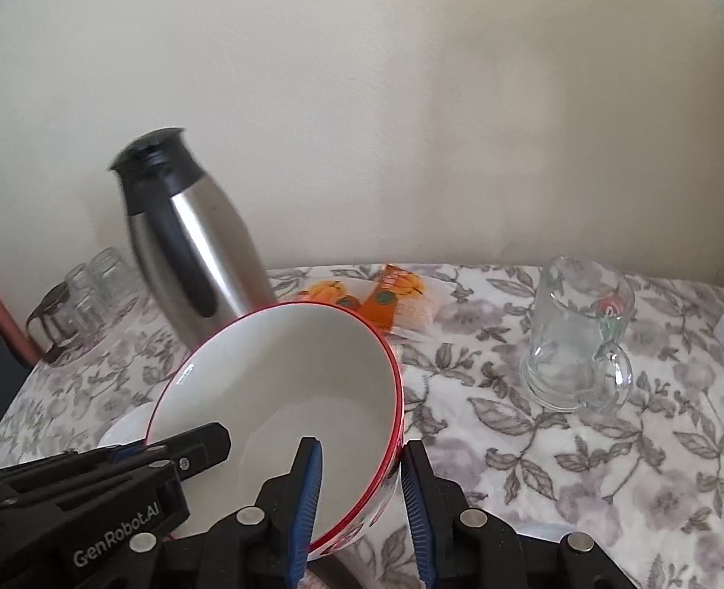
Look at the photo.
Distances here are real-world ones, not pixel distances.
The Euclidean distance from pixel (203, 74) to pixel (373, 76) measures 23.4 centimeters.
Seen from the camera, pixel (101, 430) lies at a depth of 33.9 centimeters.
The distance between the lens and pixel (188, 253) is 25.7 centimeters.
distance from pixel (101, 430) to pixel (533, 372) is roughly 49.4 centimeters
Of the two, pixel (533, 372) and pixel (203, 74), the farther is pixel (203, 74).
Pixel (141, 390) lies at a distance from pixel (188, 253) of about 26.2 centimeters.
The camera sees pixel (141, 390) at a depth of 40.0 centimeters.
